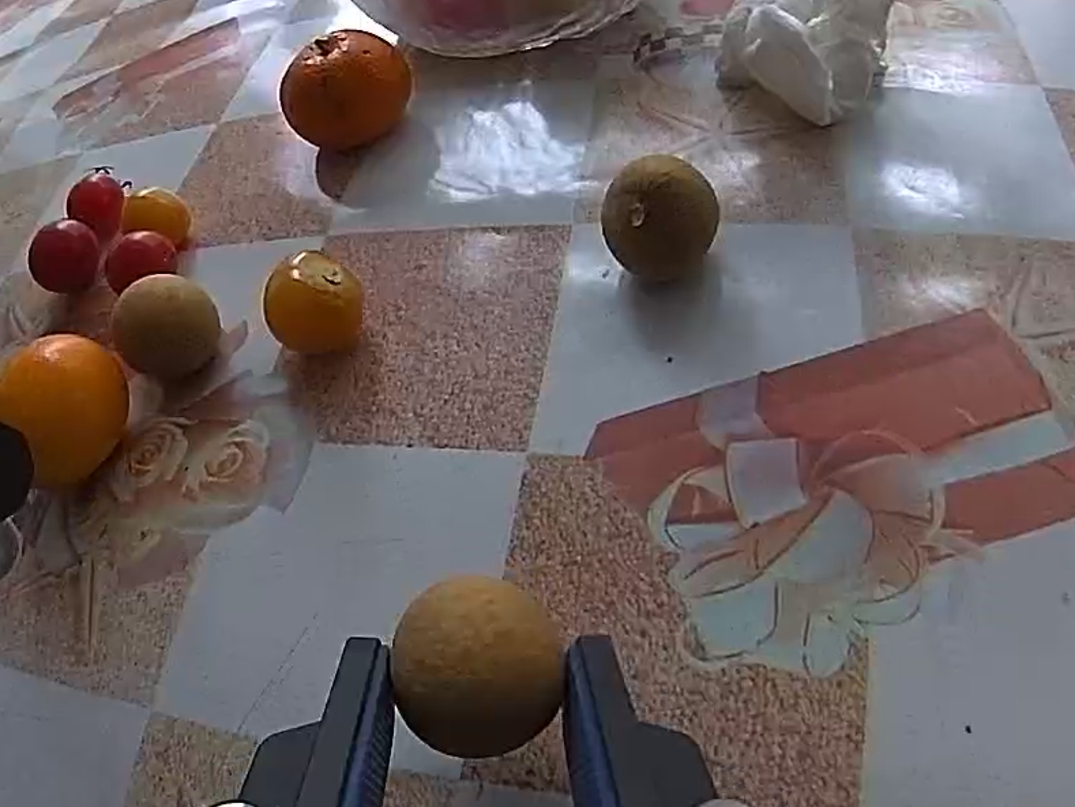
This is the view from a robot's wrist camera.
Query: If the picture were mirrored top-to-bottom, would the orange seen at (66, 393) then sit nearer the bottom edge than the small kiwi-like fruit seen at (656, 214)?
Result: no
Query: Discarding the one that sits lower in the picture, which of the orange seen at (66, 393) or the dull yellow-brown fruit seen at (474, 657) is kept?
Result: the orange
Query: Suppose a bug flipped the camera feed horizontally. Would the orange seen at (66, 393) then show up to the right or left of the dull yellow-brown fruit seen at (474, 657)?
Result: right
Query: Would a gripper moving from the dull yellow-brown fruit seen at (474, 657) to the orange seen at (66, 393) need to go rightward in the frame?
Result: no
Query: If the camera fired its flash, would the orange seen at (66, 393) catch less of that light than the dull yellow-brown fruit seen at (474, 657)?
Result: yes
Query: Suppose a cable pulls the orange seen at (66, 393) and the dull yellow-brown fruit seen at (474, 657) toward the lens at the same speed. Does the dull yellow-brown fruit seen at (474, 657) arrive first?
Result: yes
